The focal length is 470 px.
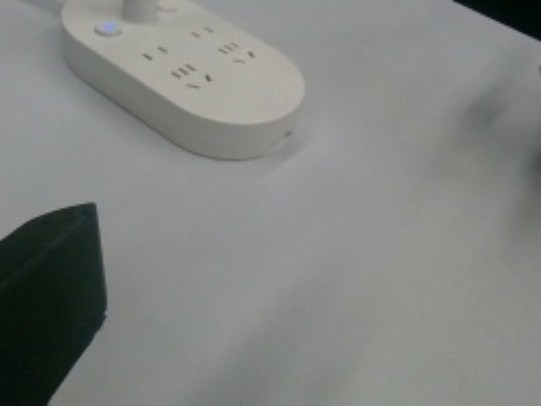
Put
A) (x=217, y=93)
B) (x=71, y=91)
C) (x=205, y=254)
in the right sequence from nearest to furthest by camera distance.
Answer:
(x=205, y=254), (x=217, y=93), (x=71, y=91)

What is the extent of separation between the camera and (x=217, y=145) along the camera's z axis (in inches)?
10.83

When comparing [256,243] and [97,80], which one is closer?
[256,243]

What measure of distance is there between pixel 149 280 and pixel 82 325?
149 mm

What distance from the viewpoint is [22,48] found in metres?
0.319

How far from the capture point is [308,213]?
0.274 m

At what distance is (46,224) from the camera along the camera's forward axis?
79 mm

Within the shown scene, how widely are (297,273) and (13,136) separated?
0.584ft

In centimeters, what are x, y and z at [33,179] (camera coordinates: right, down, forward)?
(-12.6, -1.3, 25.1)

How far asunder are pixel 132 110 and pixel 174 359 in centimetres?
16.0

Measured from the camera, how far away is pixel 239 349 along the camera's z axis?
21.3 centimetres

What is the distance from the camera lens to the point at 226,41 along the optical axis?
12.53 inches

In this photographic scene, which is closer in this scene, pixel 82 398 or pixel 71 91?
pixel 82 398

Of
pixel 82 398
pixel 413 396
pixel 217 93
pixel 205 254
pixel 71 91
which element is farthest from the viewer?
pixel 71 91

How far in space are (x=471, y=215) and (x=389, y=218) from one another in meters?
0.060

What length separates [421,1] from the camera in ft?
1.658

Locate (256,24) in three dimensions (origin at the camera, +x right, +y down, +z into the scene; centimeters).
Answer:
(-1.2, -15.5, 40.0)

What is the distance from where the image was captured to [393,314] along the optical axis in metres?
0.241

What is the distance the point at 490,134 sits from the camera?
0.364 meters

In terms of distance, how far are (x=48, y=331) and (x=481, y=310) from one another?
9.40 inches

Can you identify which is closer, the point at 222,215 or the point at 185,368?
the point at 185,368

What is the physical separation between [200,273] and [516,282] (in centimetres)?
18.4

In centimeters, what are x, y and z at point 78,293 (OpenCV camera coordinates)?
(-3.2, 1.5, 7.9)
